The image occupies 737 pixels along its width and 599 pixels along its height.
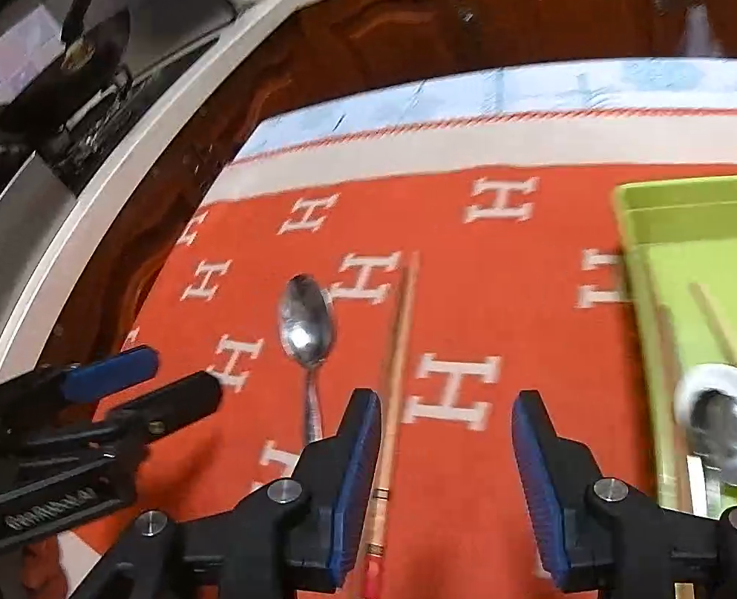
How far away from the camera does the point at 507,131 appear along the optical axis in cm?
36.2

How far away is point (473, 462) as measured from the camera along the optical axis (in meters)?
0.220

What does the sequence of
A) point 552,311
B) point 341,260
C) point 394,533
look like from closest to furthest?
point 394,533, point 552,311, point 341,260

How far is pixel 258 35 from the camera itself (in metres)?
0.689

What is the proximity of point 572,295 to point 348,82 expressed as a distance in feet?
2.684

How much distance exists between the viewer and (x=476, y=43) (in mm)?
744

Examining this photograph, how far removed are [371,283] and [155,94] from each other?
570 mm

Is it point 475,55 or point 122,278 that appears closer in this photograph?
point 122,278

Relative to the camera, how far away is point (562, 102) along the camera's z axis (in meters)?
0.366

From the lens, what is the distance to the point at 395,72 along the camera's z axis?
851mm

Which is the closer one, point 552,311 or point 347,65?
point 552,311

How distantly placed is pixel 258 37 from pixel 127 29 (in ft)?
0.831

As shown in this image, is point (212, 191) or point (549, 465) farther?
point (212, 191)

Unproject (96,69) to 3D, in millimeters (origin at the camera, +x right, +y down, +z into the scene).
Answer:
(-461, -362, 578)

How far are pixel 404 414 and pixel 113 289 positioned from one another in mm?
424

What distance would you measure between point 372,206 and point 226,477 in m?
0.238

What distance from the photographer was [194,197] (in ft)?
2.033

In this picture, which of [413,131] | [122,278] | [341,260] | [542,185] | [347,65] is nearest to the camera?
[542,185]

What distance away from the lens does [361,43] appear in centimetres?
81.9

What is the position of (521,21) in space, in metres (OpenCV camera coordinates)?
(0.260, -0.509, 0.685)

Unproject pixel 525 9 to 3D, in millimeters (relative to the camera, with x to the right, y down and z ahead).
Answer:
(262, -524, 661)

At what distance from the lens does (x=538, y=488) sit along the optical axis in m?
0.083

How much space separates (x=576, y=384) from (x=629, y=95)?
11.43 inches
